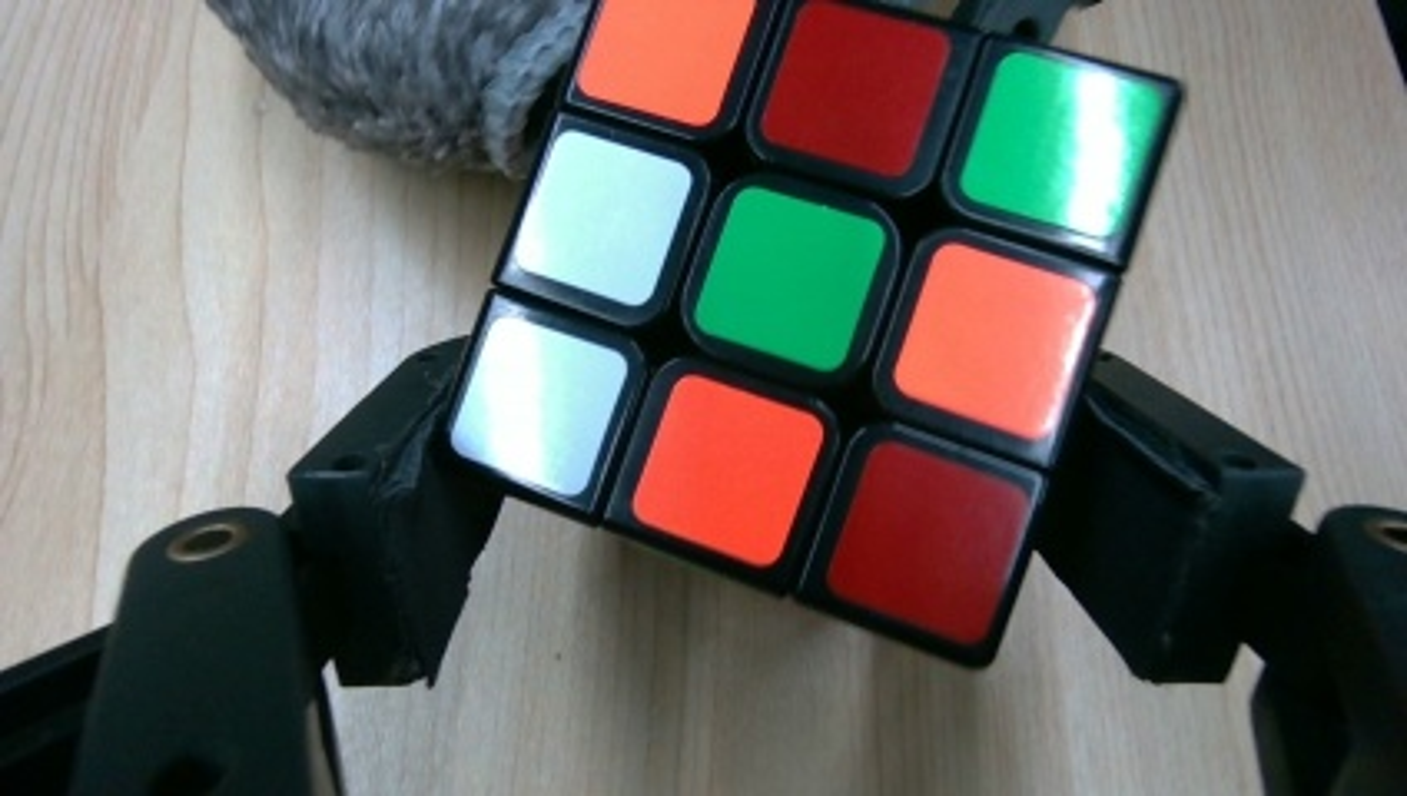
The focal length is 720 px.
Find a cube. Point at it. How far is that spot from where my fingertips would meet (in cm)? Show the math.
Where the fingertips would meet: pixel (768, 411), depth ≈ 11.2 cm
Cube: pixel (798, 283), depth ≈ 6.2 cm
Ahead = object depth - fingertip depth = 6.2 - 11.2 = -5.0 cm
Right of the fingertips ≈ -0.2 cm
Down from the fingertips ≈ -1.2 cm
Total distance = √(ahead² + right² + down²) = √((-5.0)² + (-0.2)² + (-1.2)²) = 5.1 cm
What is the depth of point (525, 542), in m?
0.120
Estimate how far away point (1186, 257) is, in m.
0.133
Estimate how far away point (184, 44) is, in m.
0.158
